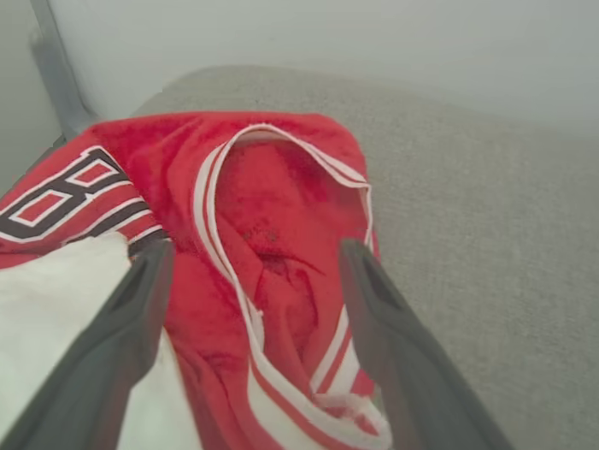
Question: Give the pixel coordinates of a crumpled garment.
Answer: <290, 186>

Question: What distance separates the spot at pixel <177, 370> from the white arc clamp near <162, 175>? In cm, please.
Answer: White arc clamp not visible.

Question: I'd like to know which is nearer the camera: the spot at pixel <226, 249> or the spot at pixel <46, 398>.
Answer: spot at pixel <46, 398>

